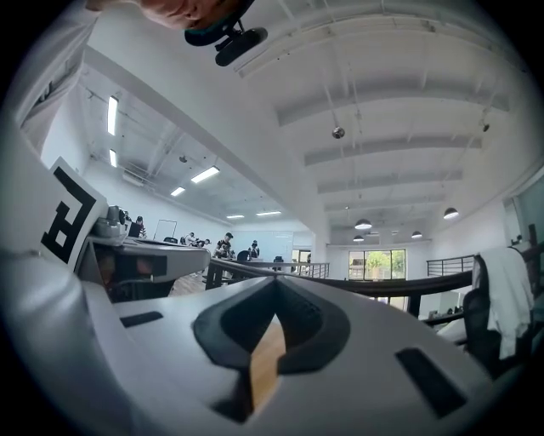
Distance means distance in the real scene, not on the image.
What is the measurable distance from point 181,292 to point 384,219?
24.957 feet

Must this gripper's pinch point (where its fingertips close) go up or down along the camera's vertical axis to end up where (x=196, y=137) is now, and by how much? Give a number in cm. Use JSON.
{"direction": "up", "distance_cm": 87.6}

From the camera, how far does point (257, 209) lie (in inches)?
233.15

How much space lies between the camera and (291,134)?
2.590 meters

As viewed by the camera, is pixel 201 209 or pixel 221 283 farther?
pixel 201 209

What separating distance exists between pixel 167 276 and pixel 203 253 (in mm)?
46

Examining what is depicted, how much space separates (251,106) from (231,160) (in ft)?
3.208

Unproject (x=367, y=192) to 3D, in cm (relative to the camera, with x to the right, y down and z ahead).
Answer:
(321.3, -77.2, 389.5)

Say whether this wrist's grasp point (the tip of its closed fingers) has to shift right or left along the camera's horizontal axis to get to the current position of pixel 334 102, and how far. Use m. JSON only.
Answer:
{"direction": "right", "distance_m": 1.004}

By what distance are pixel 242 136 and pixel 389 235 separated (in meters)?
6.633

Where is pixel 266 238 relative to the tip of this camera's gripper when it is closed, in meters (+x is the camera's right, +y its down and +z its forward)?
(-0.406, 1.059, 5.579)

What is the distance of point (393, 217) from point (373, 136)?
437.6 centimetres

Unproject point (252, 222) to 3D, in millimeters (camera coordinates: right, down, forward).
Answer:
(-1107, 415, 6146)

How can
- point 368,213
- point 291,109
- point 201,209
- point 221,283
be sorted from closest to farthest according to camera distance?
point 221,283, point 291,109, point 368,213, point 201,209

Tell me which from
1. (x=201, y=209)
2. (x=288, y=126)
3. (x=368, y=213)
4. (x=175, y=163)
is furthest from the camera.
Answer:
(x=201, y=209)

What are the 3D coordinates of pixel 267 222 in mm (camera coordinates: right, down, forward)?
(-391, 400, 5970)

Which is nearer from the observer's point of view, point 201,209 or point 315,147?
point 315,147

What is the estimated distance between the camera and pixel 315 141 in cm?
269.8

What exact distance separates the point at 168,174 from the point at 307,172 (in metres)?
5.280

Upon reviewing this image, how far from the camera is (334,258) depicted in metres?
5.408

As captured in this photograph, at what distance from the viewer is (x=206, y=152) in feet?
10.314

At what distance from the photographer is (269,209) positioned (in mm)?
5803

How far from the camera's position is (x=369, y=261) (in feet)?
15.175

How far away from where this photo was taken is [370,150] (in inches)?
96.03

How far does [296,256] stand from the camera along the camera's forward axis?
528.0cm

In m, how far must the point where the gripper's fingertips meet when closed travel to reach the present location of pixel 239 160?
1.598

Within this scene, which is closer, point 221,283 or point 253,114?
point 221,283
